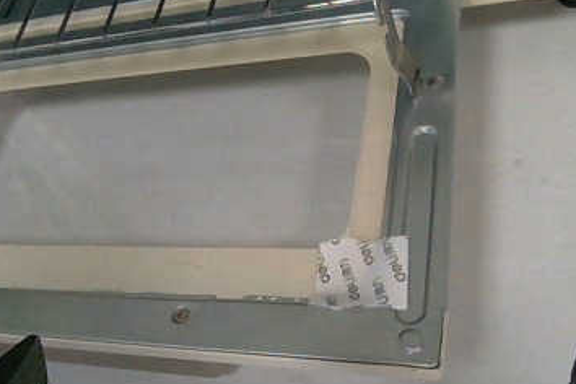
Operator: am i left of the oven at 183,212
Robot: no
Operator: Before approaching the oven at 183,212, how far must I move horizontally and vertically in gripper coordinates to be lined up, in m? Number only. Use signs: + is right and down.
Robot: -0.036, 0.078
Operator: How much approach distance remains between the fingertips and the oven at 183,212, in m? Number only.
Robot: 0.176
